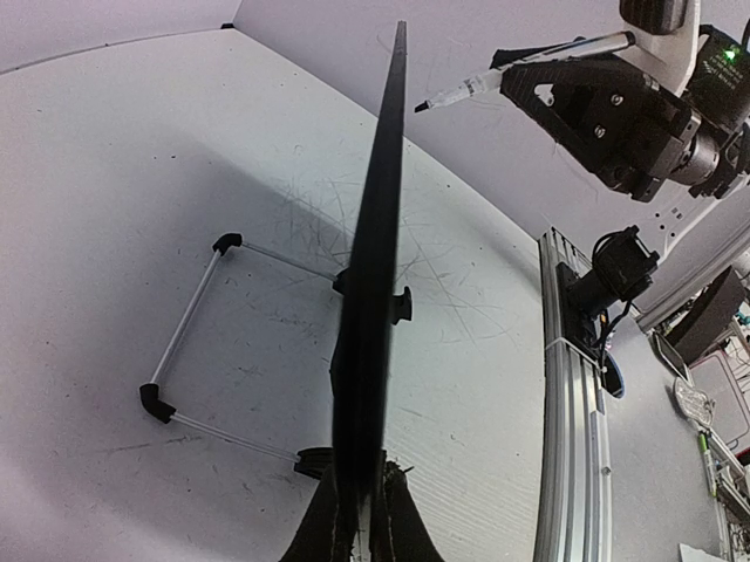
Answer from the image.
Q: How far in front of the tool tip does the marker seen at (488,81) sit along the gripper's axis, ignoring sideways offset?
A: That'd be 5.2 inches.
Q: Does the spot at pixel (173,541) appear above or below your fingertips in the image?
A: The spot at pixel (173,541) appears below the fingertips in the image.
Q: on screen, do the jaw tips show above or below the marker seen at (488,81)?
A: The jaw tips appear below the marker seen at (488,81) in the picture.
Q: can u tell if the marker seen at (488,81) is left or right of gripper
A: I'm going with right.
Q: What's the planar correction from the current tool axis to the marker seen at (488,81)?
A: Move 2.3 inches to the right and 3.8 inches up.
